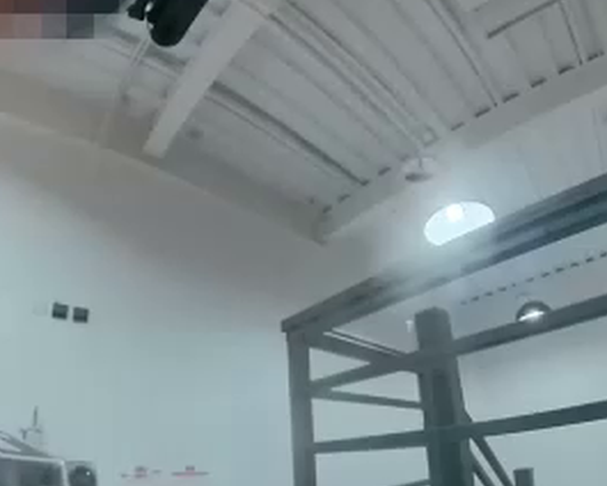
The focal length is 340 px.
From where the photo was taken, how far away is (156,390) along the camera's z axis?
1952 mm

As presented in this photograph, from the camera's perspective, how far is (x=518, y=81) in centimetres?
305.1

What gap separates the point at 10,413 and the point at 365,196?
3.598 m

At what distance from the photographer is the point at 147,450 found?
5.584 ft

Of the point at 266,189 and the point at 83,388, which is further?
the point at 266,189

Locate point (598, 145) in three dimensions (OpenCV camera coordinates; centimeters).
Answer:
(323.1, -132.6, 336.7)

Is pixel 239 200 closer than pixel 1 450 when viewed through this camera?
No

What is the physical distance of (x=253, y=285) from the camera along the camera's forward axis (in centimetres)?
293.9

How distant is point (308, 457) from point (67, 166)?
8.620ft

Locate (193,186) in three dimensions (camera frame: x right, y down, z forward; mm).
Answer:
(-944, -514, 3069)

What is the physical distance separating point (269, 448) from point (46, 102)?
3277mm

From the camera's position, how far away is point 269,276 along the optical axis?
3118 mm

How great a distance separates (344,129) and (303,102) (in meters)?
0.488

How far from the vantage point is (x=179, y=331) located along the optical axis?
2289 millimetres

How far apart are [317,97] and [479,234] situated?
2643 mm

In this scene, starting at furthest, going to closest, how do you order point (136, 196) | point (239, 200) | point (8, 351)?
point (239, 200), point (136, 196), point (8, 351)

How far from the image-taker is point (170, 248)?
2600mm

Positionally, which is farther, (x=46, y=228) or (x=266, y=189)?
(x=266, y=189)

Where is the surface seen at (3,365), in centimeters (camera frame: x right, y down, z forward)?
(-167.2, 54.4, 148.2)

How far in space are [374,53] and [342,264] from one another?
82.85 inches

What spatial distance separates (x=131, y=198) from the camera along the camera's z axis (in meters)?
2.601

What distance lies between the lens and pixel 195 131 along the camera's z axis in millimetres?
3166

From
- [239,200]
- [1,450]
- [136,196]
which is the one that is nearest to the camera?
[1,450]
